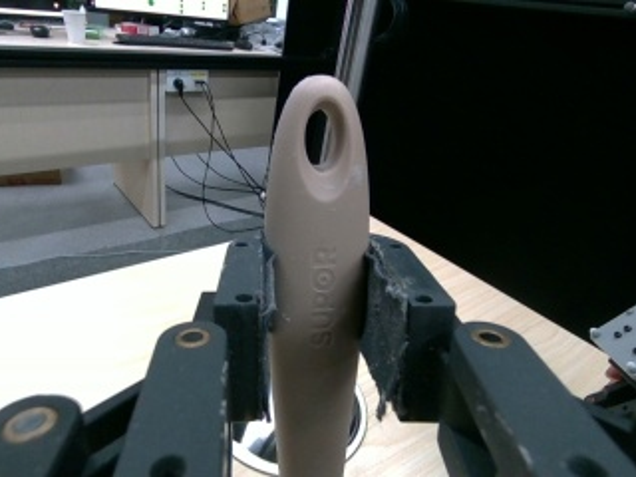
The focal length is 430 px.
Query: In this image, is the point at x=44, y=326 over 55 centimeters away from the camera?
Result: no
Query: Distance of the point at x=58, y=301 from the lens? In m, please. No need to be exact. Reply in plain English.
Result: The point at x=58, y=301 lies at roughly 0.46 meters from the camera.
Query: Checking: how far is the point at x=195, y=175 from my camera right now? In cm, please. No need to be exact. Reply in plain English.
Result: The point at x=195, y=175 sits 236 centimeters from the camera.
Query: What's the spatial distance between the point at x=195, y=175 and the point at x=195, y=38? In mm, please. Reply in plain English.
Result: The point at x=195, y=175 and the point at x=195, y=38 sit about 762 millimeters from each other.
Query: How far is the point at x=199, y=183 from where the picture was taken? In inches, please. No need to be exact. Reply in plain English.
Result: In this image, the depth of the point at x=199, y=183 is roughly 91 inches.
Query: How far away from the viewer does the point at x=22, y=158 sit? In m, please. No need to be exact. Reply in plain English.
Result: In camera coordinates, the point at x=22, y=158 has a depth of 1.40 meters.
